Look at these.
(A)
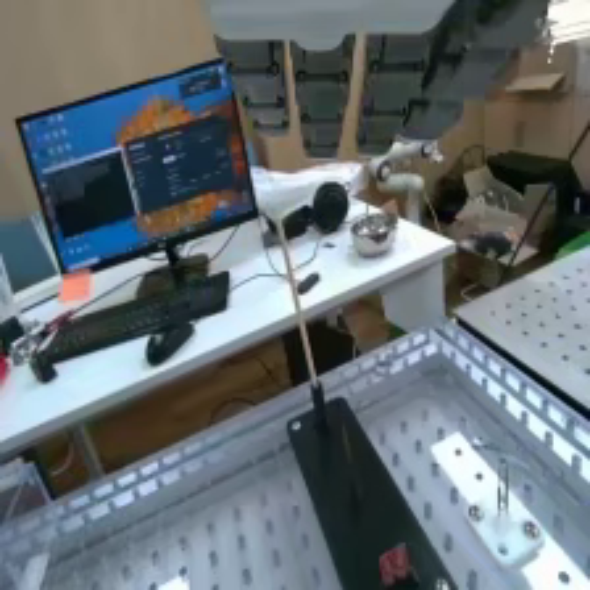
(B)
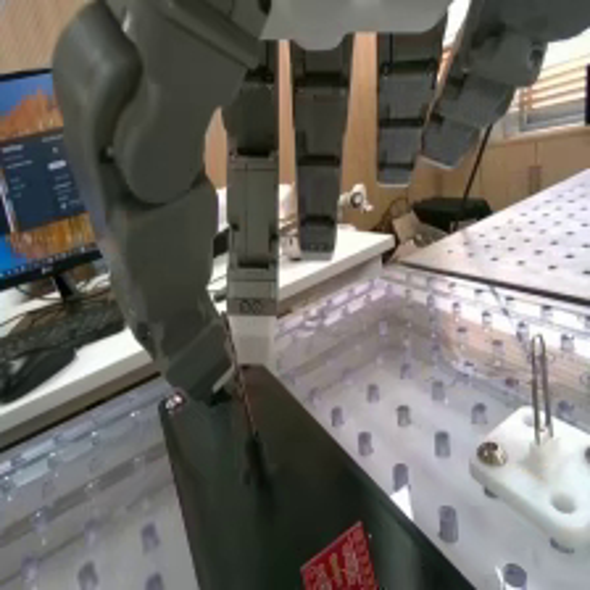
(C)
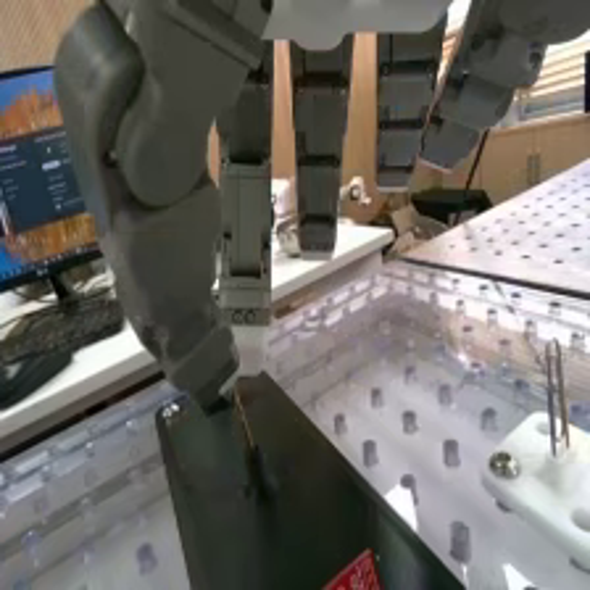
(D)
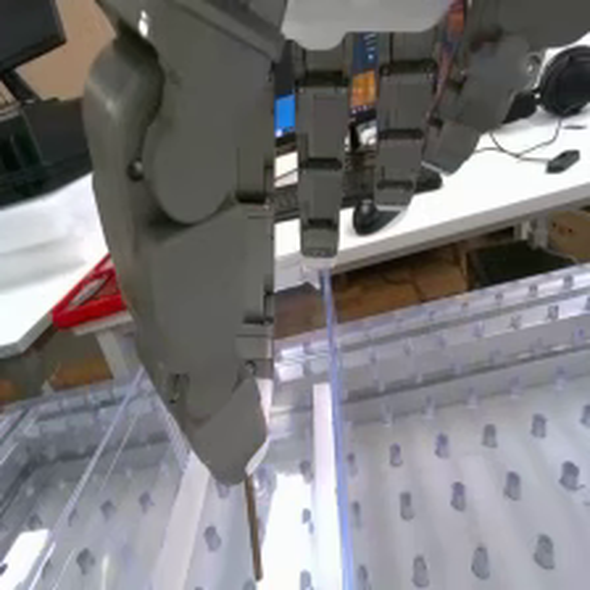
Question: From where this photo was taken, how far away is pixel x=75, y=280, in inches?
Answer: Estimated at 31.9 inches.

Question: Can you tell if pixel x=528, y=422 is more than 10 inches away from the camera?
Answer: No.

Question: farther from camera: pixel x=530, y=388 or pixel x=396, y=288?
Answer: Pixel x=396, y=288.

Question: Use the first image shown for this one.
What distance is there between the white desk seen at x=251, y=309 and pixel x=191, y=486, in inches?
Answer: Around 17.3 inches, point to point.

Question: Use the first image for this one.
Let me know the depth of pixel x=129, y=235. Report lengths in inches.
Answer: The depth is 38.6 inches.

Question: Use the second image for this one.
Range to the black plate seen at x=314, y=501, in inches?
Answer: The camera is 5.5 inches from the black plate seen at x=314, y=501.

